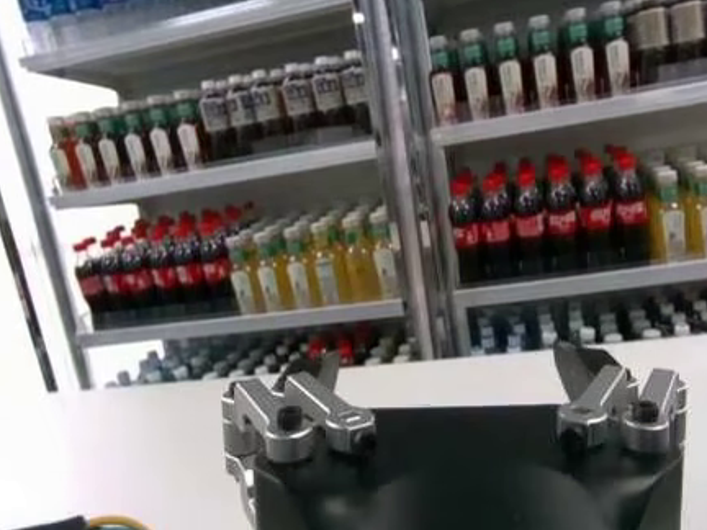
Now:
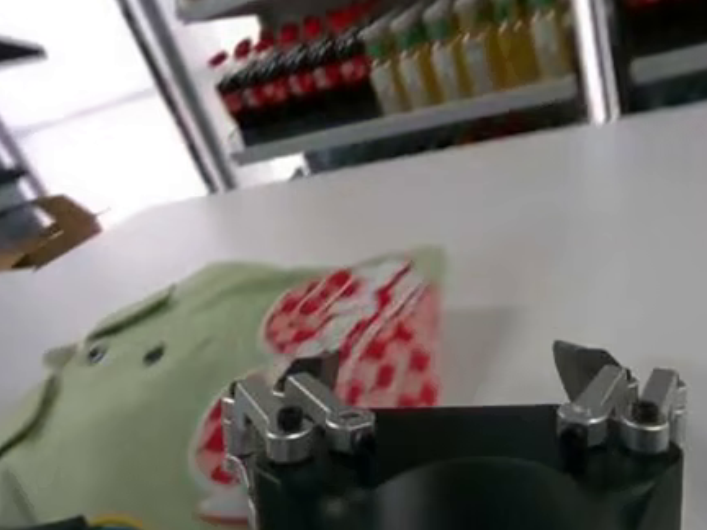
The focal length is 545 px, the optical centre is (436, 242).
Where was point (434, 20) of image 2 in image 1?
[293, 237]
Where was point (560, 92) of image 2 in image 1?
[395, 310]
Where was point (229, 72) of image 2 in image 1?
[93, 257]
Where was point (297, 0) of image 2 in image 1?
[175, 200]
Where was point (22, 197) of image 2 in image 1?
out of view
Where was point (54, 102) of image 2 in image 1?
out of view
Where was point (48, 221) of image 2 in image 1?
out of view
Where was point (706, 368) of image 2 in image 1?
out of view
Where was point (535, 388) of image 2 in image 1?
out of view
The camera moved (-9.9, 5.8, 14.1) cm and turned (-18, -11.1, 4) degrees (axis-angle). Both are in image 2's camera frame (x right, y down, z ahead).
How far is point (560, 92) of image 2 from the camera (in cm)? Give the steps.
In image 1: (395, 310)
Lens distortion: small
Corrected for the turn = (395, 310) rotated by (18, 11.1, -4) degrees = (501, 136)
Disparity in x = 501 - 560 = -59 px
Pixels from centre = 501 - 436 = 65 px
Depth = (focal length · move right - pixels from centre · move ahead) / disparity = (545 · (-9.9) - 65 · 14.1) / (-59) = (-5395.5 - 916.5) / (-59) = -6312 / (-59) = 107.0 cm
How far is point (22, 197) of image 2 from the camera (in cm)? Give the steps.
In image 1: out of view, so can't triangulate
Depth by eye ≈ 282.6 cm
